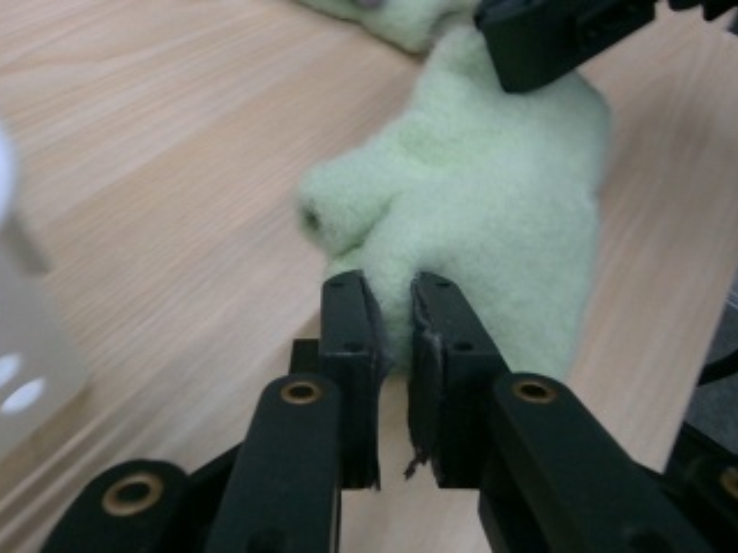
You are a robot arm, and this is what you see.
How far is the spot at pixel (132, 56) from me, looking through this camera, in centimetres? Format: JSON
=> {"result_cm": 19.4}
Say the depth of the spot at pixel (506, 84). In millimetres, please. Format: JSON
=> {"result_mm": 126}
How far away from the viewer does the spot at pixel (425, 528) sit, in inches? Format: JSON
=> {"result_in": 5.1}
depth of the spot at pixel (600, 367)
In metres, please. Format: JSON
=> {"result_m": 0.166}
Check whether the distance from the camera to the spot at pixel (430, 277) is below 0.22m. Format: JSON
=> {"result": true}
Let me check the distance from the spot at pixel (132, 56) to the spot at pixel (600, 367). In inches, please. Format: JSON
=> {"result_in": 8.2}
